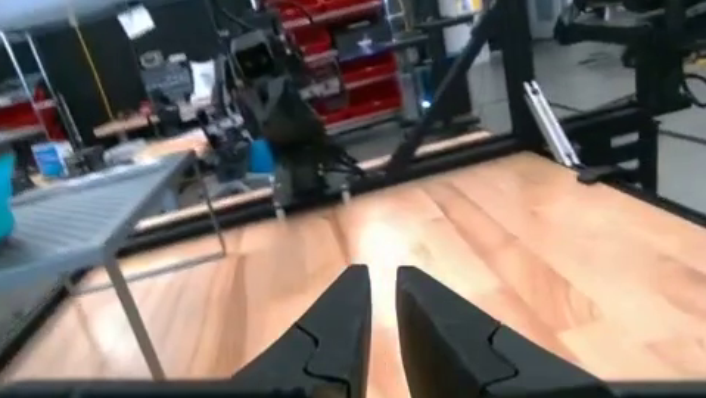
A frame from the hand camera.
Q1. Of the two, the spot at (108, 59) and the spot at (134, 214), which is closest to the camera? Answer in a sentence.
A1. Of the two, the spot at (108, 59) and the spot at (134, 214), the one nearest the camera is the spot at (134, 214).

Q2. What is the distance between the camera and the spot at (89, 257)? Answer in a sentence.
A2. From the viewpoint of this photo, the spot at (89, 257) is 31 cm away.

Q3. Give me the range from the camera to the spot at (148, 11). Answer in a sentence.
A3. The estimated depth of the spot at (148, 11) from the camera is 375 cm.

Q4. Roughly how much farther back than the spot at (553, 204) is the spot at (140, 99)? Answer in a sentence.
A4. Seen from the camera, the spot at (140, 99) lies further off than the spot at (553, 204) by about 324 cm.

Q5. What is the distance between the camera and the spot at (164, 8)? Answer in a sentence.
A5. From where the picture was taken, the spot at (164, 8) is about 378 cm away.

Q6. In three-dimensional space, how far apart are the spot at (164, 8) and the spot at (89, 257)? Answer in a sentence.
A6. The direct distance between the spot at (164, 8) and the spot at (89, 257) works out to 403 cm.

